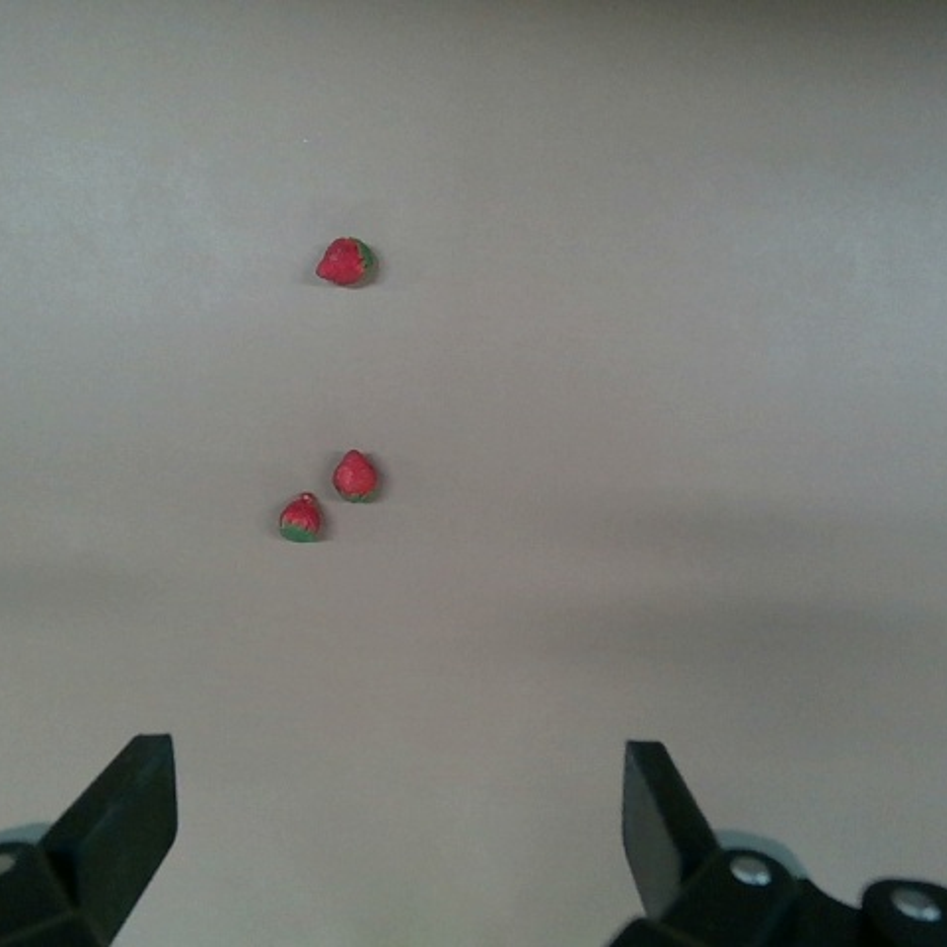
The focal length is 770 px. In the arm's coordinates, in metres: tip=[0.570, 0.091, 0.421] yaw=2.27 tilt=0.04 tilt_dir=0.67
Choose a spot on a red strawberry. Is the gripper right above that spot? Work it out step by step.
Red strawberry: pixel (348, 265)
Going straight down, the gripper lands at: (437, 467)
Error right in the image ~ -0.060 m
Error up in the image ~ 0.146 m
Image right, in the arm's axes = (cos(yaw), sin(yaw)) = (cos(2.27), sin(2.27)) = (-0.644, 0.765)
Image up, in the arm's axes = (-sin(yaw), cos(yaw)) = (-0.765, -0.644)
Move = error right * image right + error up * image up = -0.060 * (-0.644, 0.765) + 0.146 * (-0.765, -0.644) = (-0.073, -0.140) m
Goal = tip + move = (0.570, 0.091) + (-0.073, -0.140) = (0.497, -0.049) m
Length of the move = sqrt((-0.073)**2 + (-0.140)**2) = 0.158 m
Lined up (within 0.02 m)? 0.158 >= 0.02, so no
